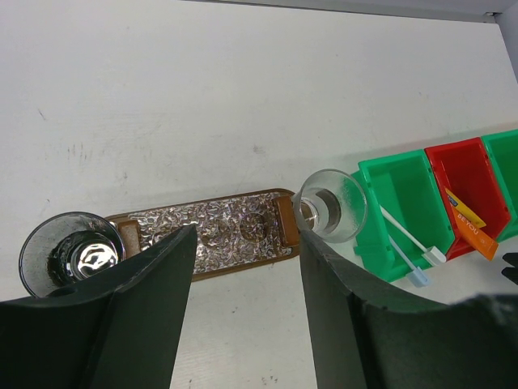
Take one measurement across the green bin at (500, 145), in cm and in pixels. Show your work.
Physical size ~ 17.7 cm
Opposite edges: (499, 133), (515, 235)
Apparent size = sqrt((515 - 499)**2 + (235 - 133)**2) = 103 px
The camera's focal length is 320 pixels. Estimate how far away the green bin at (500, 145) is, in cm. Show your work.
Depth = focal length * physical size / apparent size = 320 * 17.7 / 103 = 55.0 cm
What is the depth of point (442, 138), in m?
0.595
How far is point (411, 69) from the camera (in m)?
0.609
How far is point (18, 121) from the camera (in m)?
0.405
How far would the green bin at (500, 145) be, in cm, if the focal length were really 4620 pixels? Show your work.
Depth = focal length * physical size / apparent size = 4620 * 17.7 / 103 = 793.9 cm
